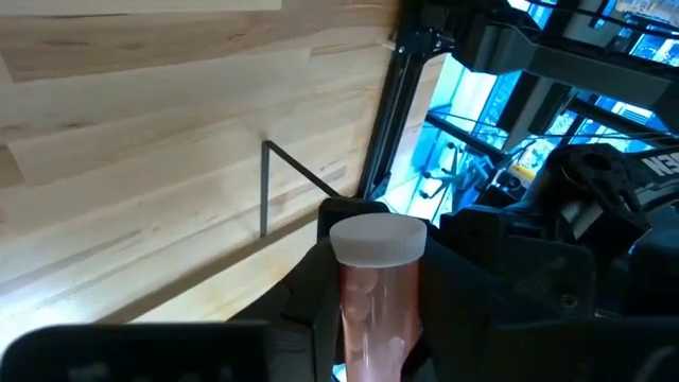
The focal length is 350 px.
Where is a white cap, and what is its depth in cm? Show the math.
Pixel: (378, 239)
Edge pixels: (330, 240), (425, 240)
Size in pixels = 425 - 330 = 95 px
Actual size ≈ 2.6 cm
Distance from the camera = focal length · actual size / size in pixels = 350 · 2.6 / 95 = 9.6 cm
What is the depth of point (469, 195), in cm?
347.1
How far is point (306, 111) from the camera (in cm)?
47.6
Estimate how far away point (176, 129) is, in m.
0.352
